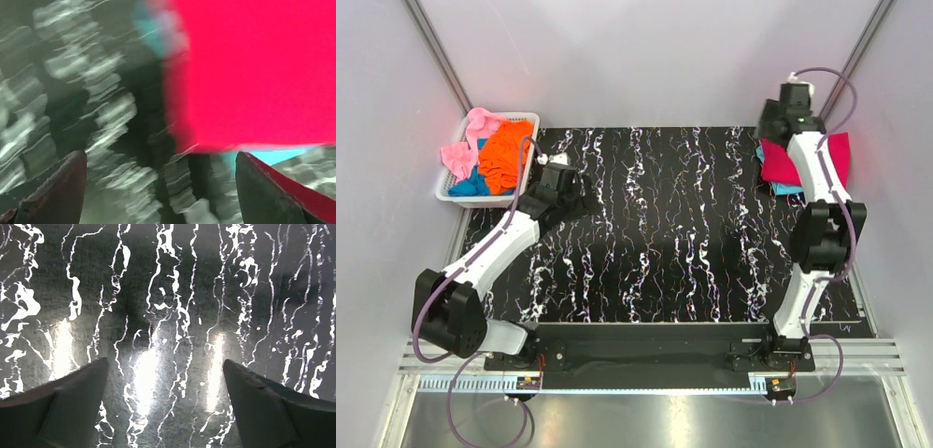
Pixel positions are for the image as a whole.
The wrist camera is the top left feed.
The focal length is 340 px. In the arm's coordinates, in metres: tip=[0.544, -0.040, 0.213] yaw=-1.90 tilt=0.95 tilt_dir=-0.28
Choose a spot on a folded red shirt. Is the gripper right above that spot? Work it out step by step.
Folded red shirt: at (299, 25)
Where the gripper would land: (176, 149)
Offset right in the image ≈ 0.115 m
Offset up in the image ≈ 0.112 m
Image right, in the arm's axes = (cos(yaw), sin(yaw)) = (cos(-1.90), sin(-1.90)) = (-0.323, -0.946)
Image up, in the arm's axes = (-sin(yaw), cos(yaw)) = (0.946, -0.323)
Move = offset right × image right + offset up × image up = 0.115 × (-0.323, -0.946) + 0.112 × (0.946, -0.323) = (0.069, -0.145) m
Target = tip + move = (0.544, -0.040) + (0.069, -0.145) = (0.613, -0.185) m
Distance to move = √(0.069² + (-0.145)²) = 0.161 m
Lined up (within 0.02 m)? 0.161 ≥ 0.02, so no
